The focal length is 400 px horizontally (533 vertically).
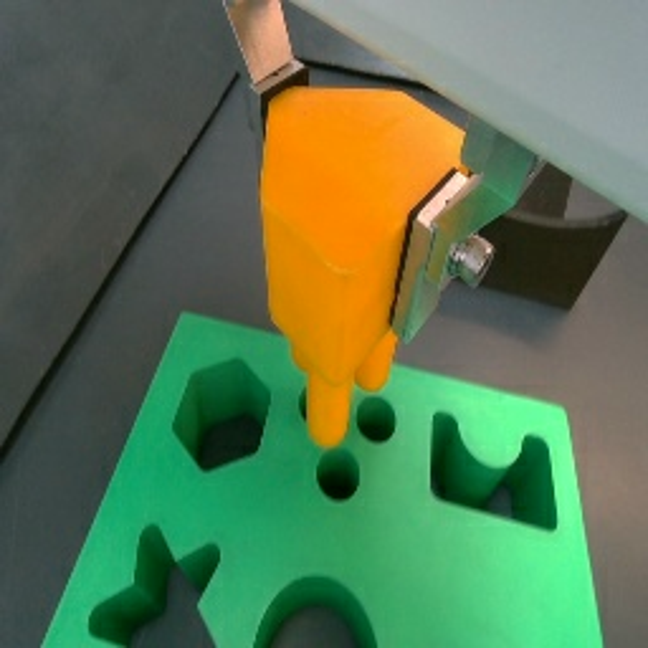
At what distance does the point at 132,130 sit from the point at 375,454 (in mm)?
309

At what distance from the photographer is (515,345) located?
0.300m

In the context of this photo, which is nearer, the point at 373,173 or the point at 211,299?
the point at 373,173

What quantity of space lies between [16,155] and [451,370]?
33.3 cm

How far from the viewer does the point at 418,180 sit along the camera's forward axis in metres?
0.119

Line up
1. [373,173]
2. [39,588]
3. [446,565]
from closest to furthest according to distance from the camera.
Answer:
[373,173] < [446,565] < [39,588]

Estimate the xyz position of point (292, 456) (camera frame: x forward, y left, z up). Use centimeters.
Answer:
(20.2, 1.2, -5.0)

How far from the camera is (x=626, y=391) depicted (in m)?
0.283

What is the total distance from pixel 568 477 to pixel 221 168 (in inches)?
13.59

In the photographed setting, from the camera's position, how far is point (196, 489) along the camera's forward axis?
192 millimetres

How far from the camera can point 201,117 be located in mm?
425

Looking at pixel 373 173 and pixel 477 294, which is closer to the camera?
pixel 373 173

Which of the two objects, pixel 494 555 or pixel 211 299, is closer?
pixel 494 555

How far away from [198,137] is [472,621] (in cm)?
40.2

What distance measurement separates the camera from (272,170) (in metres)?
0.121

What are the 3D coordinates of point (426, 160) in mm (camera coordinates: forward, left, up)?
(124, -34, 39)

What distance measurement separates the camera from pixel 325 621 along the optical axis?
0.670 feet

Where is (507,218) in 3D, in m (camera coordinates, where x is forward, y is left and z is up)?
(0.284, -0.138, 0.058)

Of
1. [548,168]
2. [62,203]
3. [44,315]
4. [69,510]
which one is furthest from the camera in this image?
[548,168]

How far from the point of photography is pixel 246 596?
171 millimetres

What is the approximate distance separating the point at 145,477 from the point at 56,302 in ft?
0.501

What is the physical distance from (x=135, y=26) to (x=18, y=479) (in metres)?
0.314

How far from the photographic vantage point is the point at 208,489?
193mm
